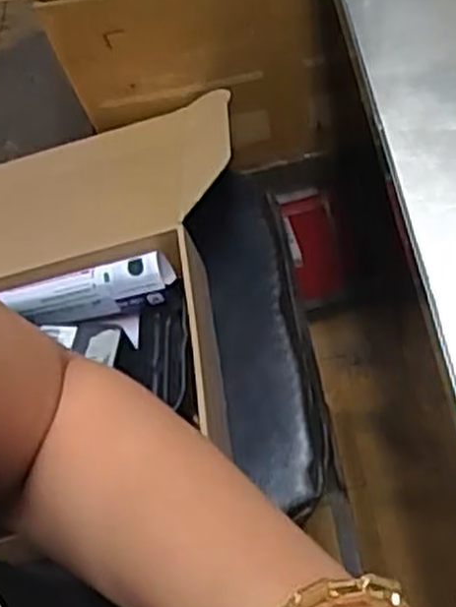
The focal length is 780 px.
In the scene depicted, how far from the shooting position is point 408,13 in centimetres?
67.2

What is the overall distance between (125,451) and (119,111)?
25.78 inches

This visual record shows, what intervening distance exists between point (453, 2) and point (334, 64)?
195 millimetres

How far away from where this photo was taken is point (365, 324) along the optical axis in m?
1.283

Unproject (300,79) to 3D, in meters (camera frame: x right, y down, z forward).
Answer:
(0.082, -0.253, 0.853)

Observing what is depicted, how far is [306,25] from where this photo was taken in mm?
779

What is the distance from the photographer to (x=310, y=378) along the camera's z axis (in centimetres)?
63.3

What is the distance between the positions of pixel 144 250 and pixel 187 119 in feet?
0.778

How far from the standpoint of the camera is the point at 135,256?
642 mm

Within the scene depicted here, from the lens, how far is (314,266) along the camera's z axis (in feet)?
4.139

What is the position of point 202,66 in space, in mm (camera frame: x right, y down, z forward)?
(-29, -258, 826)

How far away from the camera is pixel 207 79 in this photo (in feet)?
2.757

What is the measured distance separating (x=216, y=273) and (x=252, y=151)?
326mm

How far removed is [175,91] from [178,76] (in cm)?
2.4

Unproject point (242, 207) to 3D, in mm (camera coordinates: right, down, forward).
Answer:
(14, -89, 713)

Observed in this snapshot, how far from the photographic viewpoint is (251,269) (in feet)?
2.216

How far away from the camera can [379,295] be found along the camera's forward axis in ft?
4.333

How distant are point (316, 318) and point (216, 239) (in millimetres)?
646
